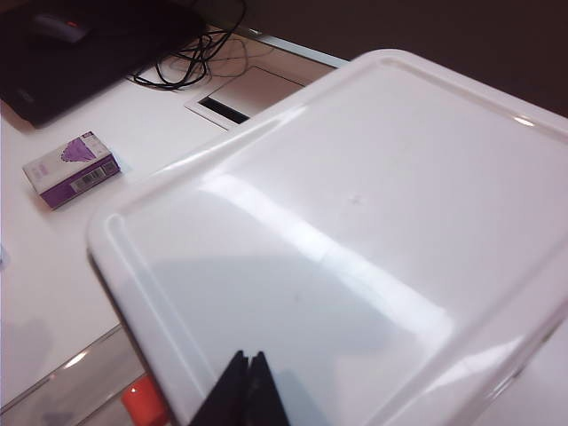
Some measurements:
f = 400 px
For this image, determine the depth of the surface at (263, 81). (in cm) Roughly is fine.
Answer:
Roughly 49 centimeters.
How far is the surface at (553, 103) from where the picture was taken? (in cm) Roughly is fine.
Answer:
Roughly 32 centimeters.
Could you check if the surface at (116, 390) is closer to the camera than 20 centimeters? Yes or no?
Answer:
No.
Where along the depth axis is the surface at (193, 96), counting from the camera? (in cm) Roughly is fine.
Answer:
Roughly 49 centimeters.
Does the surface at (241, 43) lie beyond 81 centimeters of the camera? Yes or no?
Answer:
No.
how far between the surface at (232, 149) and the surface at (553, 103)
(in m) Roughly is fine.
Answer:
Roughly 0.29 meters.
